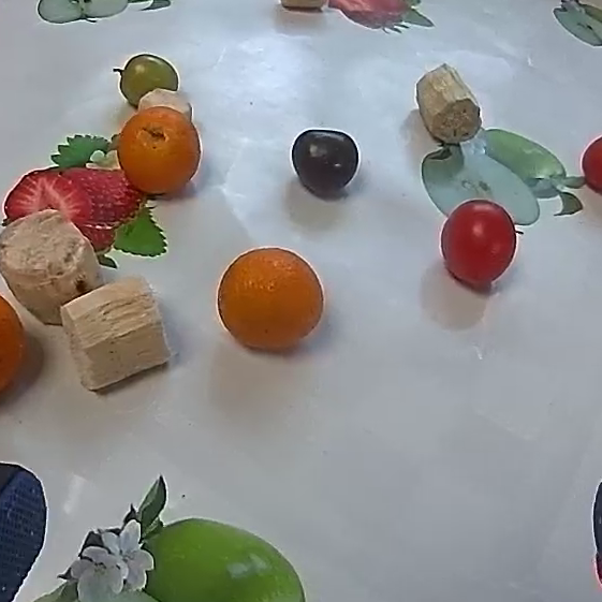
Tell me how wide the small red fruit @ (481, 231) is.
Probably around 1.1 inches.
